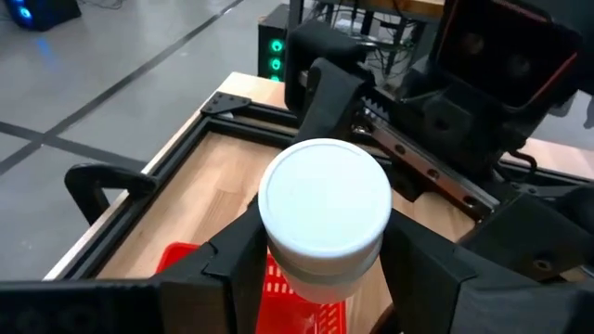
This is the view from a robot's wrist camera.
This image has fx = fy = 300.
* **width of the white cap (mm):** 33
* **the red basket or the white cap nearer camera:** white cap
